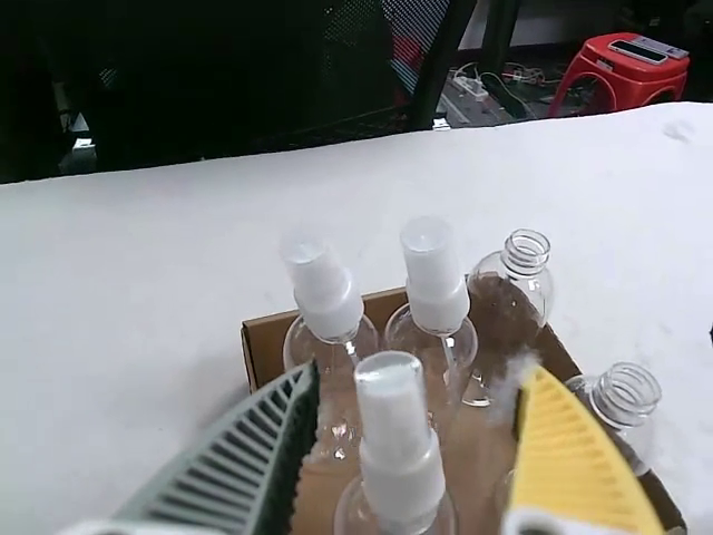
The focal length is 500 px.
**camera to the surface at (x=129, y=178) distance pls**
42.9 cm

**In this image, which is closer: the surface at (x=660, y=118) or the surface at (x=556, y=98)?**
the surface at (x=660, y=118)

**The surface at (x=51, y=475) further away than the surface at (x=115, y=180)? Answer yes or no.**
no

